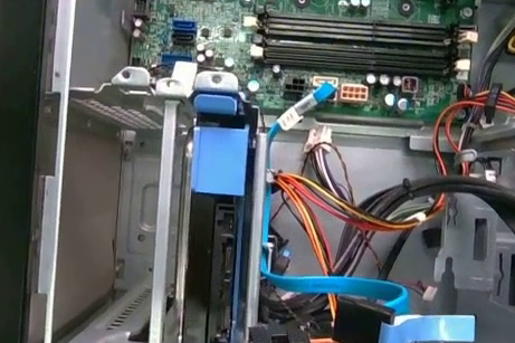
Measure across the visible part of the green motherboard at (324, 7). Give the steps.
Real size ~ 24.2 cm
Opposite edges: (137, 0), (473, 13)
Apparent size = sqrt((473 - 137)**2 + (13 - 0)**2) = 336 px
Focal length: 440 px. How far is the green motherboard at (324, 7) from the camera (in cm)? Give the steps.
Distance from the camera = focal length * real size / apparent size = 440 * 24.2 / 336 = 31.7 cm
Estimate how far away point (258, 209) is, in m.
0.187
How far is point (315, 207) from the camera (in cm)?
31.6
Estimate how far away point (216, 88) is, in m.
0.176
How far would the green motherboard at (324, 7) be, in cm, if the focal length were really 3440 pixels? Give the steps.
Distance from the camera = focal length * real size / apparent size = 3440 * 24.2 / 336 = 247.8 cm
